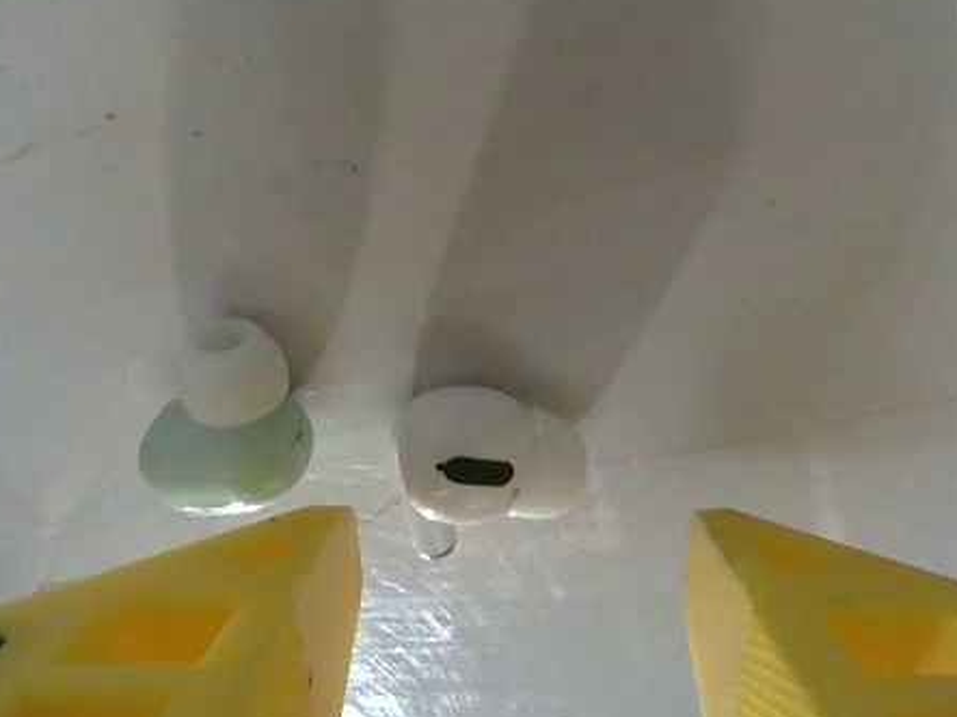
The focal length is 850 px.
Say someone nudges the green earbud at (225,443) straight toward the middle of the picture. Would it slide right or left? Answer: Right
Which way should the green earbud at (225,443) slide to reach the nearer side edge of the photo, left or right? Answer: Left
